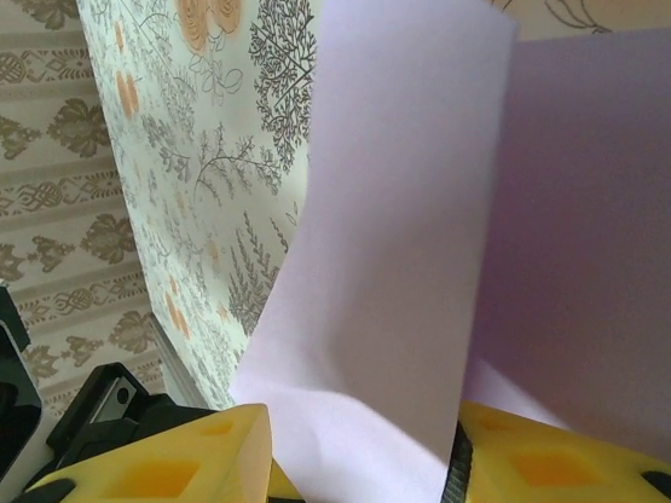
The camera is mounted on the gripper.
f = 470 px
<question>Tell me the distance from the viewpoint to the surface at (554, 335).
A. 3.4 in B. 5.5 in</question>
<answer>A</answer>
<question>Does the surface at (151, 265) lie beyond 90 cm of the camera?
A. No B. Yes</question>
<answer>A</answer>
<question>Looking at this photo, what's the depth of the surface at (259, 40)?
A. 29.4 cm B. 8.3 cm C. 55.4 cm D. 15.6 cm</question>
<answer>D</answer>
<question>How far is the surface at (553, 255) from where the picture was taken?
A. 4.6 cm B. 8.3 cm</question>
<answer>B</answer>
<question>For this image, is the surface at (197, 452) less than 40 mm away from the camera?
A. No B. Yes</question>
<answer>A</answer>
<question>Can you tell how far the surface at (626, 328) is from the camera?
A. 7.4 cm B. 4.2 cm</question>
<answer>A</answer>
